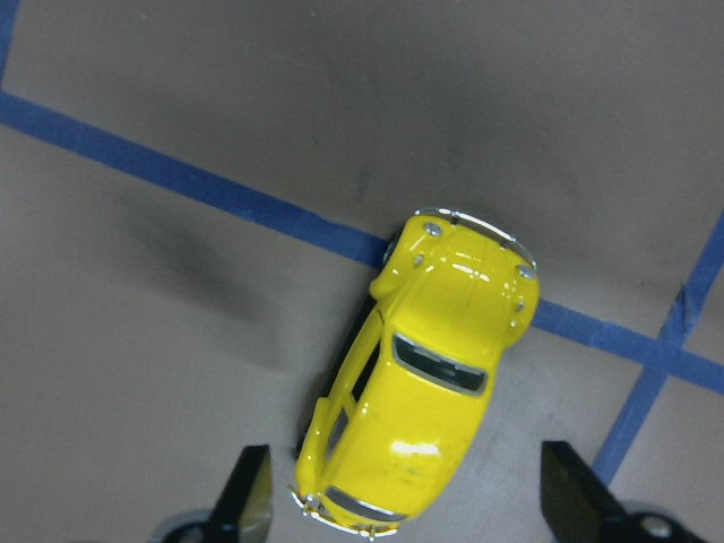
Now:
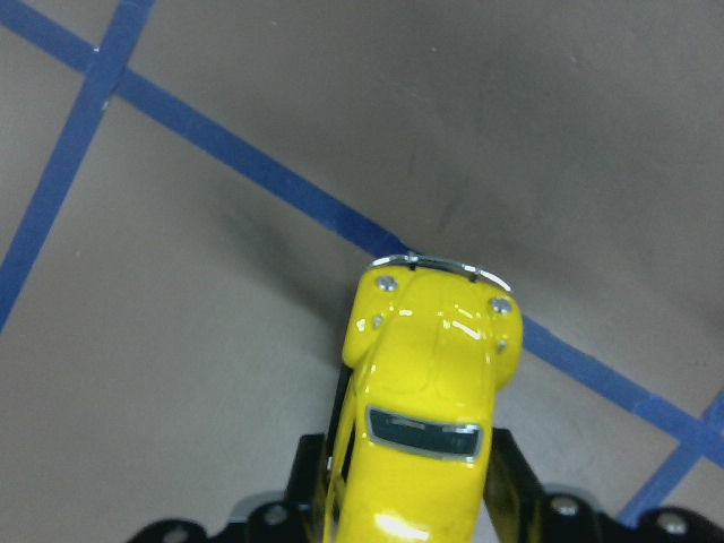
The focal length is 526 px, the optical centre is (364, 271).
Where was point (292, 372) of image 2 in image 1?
[240, 375]
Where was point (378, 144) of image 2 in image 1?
[277, 122]
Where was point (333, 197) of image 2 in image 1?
[243, 185]
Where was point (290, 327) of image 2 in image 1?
[227, 329]
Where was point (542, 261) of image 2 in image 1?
[468, 211]
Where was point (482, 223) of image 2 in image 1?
[400, 183]
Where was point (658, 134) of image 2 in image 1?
[556, 59]
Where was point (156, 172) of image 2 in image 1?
[54, 195]
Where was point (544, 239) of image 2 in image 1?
[465, 187]
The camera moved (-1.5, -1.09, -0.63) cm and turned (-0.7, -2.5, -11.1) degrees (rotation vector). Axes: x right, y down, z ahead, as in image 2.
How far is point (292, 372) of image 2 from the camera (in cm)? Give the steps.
In image 1: (240, 375)
Lens distortion: small
Corrected for the turn = (240, 375) rotated by (0.7, 2.5, 11.1) degrees = (247, 344)
Disparity in x = 247 - 292 = -45 px
Pixels from centre = 247 - 364 = -117 px
Depth = (focal length × move right - pixels from centre × move ahead) / disparity = (526 × (-1.5) - (-117) × (-0.63)) / (-45) = (-789 - 73.71) / (-45) = -862.71 / (-45) = 19.2 cm
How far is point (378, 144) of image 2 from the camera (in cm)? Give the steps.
In image 1: (277, 122)
Lens distortion: small
Corrected for the turn = (277, 122) rotated by (0.7, 2.5, 11.1) degrees = (331, 104)
Disparity in x = 331 - 378 = -47 px
Pixels from centre = 331 - 364 = -33 px
Depth = (focal length × move right - pixels from centre × move ahead) / disparity = (526 × (-1.5) - (-33) × (-0.63)) / (-47) = (-789 - 20.79) / (-47) = -809.79 / (-47) = 17.2 cm
